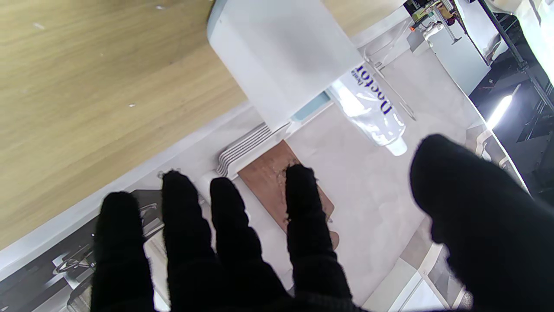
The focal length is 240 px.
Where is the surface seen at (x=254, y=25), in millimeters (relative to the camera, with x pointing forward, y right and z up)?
(181, -12, 103)

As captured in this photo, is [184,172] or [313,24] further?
[184,172]

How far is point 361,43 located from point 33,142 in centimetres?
100.7

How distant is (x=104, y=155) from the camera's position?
323 mm

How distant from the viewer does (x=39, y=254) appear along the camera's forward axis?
0.46 m

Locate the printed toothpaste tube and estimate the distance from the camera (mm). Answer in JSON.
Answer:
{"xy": [372, 113], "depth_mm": 218}

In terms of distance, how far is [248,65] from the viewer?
0.20 m

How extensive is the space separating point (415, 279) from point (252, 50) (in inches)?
30.73

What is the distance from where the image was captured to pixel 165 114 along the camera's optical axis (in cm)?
33.6

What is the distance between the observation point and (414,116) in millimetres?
889

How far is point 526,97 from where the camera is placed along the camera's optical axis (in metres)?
2.87

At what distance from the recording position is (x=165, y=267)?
52.8 cm

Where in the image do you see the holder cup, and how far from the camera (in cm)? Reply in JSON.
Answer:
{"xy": [281, 56], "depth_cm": 18.0}

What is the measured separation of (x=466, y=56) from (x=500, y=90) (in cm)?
64.4

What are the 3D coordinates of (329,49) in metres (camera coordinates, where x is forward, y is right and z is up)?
(0.176, 0.044, 0.083)

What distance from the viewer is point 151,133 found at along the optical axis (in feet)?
1.20

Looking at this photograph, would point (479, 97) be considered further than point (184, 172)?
Yes

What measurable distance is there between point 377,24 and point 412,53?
212 mm

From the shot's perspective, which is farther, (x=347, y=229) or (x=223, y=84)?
(x=347, y=229)
